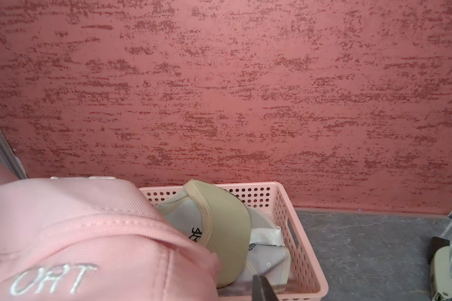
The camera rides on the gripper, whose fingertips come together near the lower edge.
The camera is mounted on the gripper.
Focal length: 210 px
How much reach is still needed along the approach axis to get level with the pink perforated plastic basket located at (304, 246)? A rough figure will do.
7 inches
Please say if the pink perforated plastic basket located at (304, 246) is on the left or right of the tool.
right
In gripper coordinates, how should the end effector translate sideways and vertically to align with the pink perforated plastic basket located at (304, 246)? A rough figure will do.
right: 5 inches, down: 7 inches
